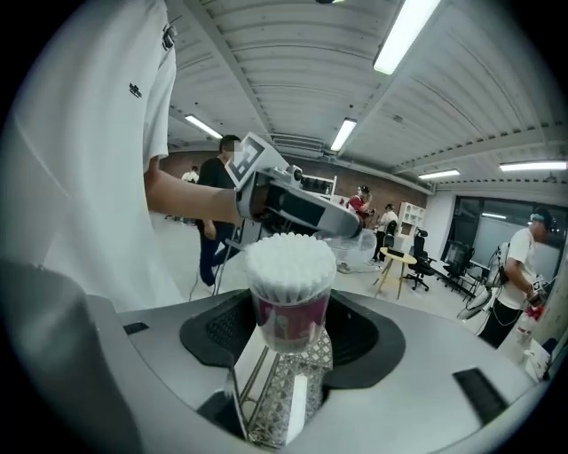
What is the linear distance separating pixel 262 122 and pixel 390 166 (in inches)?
149.63

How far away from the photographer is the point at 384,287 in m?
1.933

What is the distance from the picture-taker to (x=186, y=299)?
112.1 centimetres

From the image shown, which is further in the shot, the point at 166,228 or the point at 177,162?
the point at 177,162

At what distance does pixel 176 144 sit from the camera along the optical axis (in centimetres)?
401.0

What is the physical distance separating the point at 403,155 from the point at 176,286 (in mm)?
5004

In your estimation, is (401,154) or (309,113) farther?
(401,154)

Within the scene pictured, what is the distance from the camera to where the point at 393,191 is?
367.5cm

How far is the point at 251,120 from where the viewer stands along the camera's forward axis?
259.1 cm

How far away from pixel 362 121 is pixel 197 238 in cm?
384.1

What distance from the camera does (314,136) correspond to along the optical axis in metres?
2.967

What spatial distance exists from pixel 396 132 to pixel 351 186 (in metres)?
2.097

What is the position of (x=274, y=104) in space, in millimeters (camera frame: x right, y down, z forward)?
(-288, -2274, 1974)

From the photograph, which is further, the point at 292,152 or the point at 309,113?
the point at 292,152

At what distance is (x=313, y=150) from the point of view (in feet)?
10.600

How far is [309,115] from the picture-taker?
2.179 meters

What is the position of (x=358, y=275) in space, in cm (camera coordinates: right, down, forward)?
(130.5, 94.4, 234.0)

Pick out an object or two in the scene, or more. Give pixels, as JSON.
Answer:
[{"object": "cotton swab container", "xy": [289, 307]}]
